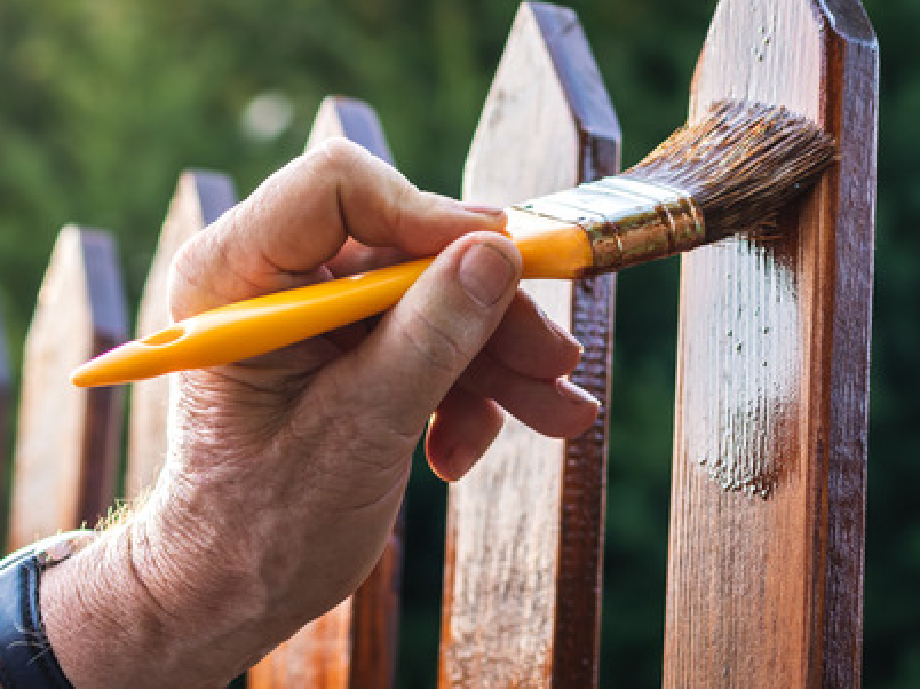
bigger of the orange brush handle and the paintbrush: the paintbrush
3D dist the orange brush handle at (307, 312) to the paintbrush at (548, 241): 2.7 inches
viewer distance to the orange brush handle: 20.0 inches
